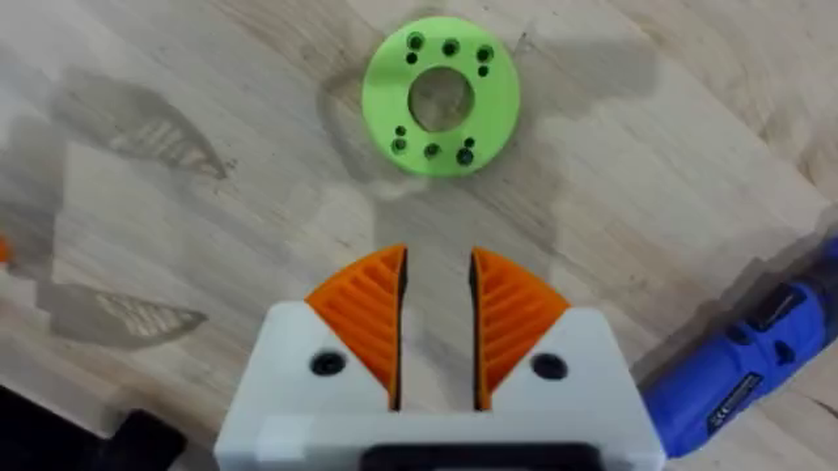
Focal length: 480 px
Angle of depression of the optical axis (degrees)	70
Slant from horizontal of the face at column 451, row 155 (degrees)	8
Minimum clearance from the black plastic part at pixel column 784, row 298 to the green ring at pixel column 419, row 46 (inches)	8
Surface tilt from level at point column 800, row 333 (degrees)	10
